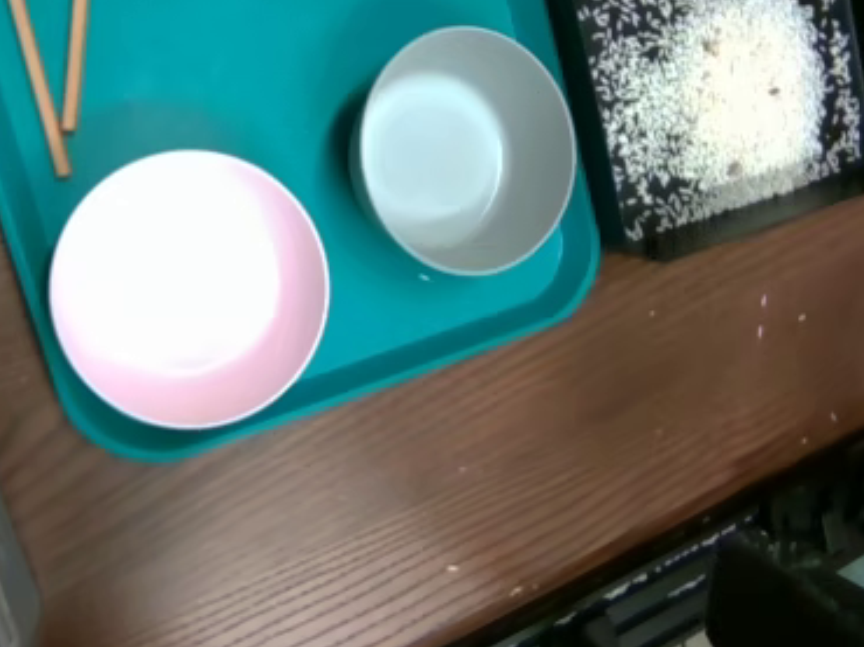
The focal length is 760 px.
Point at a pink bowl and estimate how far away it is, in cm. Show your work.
Pixel: (190, 262)
Edge pixels: (91, 191), (285, 386)
Span in pixels = sqrt((285 - 91)^2 + (386 - 191)^2) = 275 px
Physical span: about 11.8 cm
Depth = focal length * physical span / span in pixels = 760 * 11.8 / 275 = 32.6 cm
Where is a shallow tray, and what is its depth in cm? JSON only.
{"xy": [246, 33], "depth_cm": 37.7}
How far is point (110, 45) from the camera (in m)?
0.355
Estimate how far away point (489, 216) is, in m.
0.413
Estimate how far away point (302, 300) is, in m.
0.350
